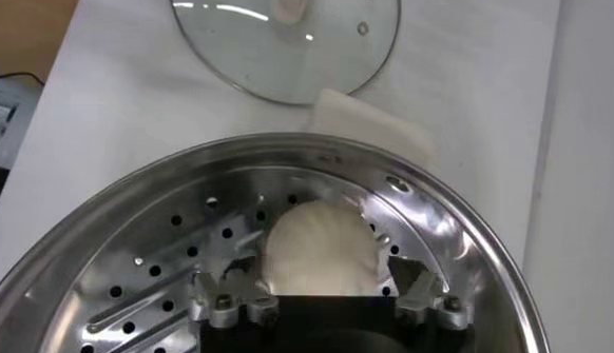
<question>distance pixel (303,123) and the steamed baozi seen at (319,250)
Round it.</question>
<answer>0.21 m</answer>
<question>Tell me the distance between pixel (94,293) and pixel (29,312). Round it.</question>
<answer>0.04 m</answer>
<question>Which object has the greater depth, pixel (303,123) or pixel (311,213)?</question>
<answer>pixel (303,123)</answer>
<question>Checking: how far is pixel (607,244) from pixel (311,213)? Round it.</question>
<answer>0.35 m</answer>
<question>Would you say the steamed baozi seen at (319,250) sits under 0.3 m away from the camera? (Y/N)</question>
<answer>Y</answer>
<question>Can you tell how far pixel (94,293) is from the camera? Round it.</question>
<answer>0.20 m</answer>
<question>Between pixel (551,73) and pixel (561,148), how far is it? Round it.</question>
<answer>0.12 m</answer>
